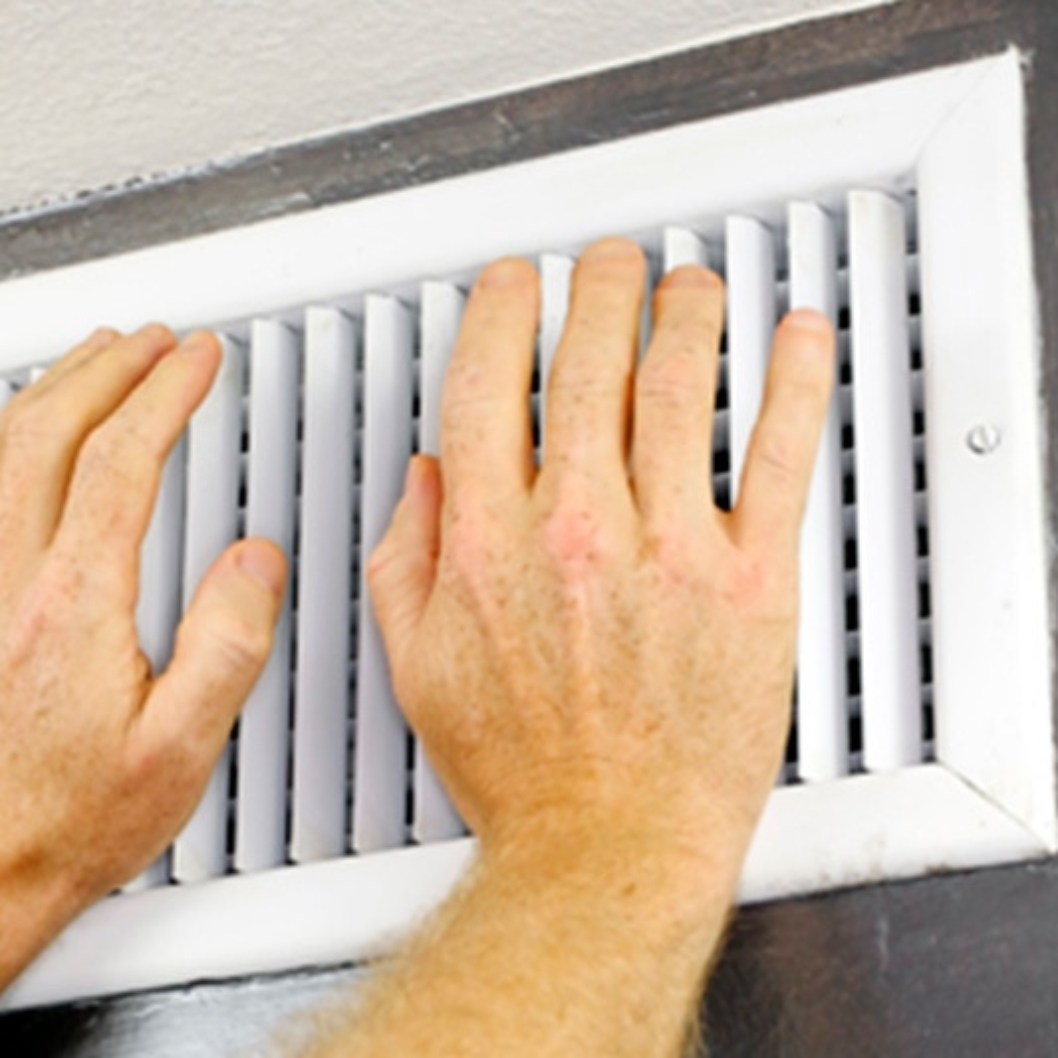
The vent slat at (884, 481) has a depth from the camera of 100.4 cm.
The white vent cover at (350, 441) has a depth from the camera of 108.5 cm.
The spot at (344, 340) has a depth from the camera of 109.9 cm.
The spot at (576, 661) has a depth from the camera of 95.0 cm.
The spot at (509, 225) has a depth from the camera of 107.9 cm.
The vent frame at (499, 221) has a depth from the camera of 108.2 cm.
